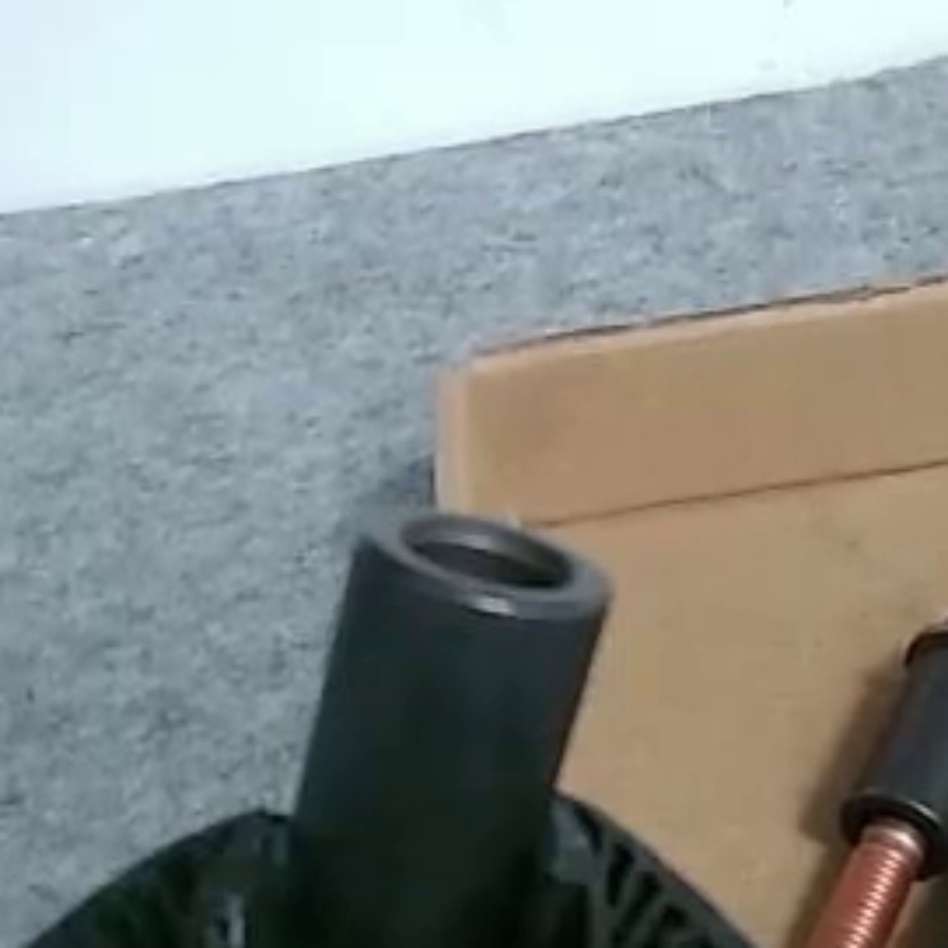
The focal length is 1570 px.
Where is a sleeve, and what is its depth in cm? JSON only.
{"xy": [439, 757], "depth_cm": 11.4}
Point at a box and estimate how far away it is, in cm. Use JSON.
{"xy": [855, 393], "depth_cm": 30.1}
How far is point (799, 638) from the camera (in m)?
0.28
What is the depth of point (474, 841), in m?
0.12
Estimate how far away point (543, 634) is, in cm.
11.3
